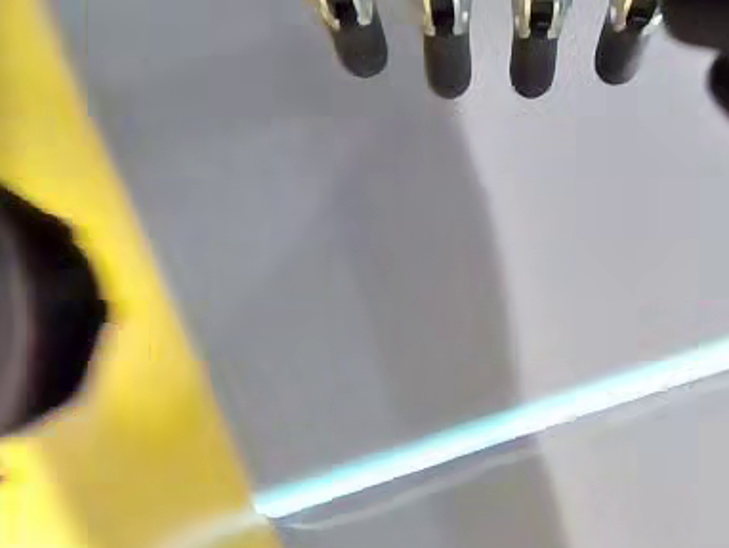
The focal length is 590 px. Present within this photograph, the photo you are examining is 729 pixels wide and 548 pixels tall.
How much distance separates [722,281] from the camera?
713mm

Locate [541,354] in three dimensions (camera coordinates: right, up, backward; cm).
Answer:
(23.4, -10.7, -76.8)

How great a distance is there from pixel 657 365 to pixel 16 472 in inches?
28.06

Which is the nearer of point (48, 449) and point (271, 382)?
point (48, 449)

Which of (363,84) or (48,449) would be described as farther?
(363,84)

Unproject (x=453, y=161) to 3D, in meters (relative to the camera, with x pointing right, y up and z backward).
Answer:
(0.106, 0.135, -0.702)

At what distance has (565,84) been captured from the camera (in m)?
0.661

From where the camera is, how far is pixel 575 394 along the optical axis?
78.2cm

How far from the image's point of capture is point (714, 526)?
821 millimetres

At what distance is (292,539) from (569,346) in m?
0.473

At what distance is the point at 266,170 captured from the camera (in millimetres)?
729

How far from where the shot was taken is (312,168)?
2.370 feet

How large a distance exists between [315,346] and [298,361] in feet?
0.101

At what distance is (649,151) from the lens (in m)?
0.674

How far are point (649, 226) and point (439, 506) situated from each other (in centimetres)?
48.3

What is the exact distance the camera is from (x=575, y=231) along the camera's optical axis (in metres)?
0.714

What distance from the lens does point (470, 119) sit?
68.4 cm

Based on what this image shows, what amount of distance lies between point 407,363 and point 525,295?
0.589ft

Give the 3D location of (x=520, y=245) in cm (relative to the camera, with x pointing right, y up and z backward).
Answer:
(19.5, 3.5, -72.6)

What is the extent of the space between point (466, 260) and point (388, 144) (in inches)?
6.82

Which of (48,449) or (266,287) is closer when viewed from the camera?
(48,449)
